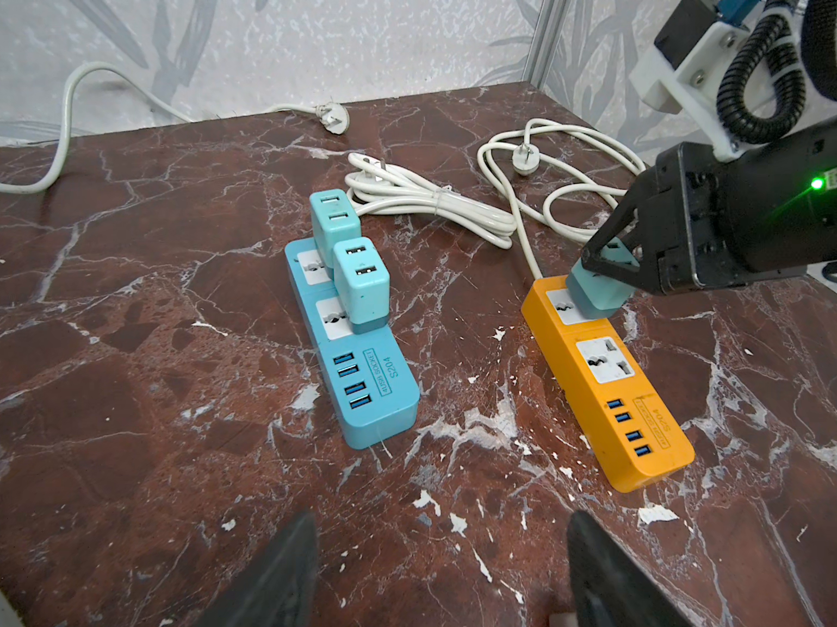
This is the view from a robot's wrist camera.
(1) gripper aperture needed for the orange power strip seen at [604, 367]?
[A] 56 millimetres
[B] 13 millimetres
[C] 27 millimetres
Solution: [A]
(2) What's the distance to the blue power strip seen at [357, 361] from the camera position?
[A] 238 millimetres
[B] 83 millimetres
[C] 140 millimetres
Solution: [A]
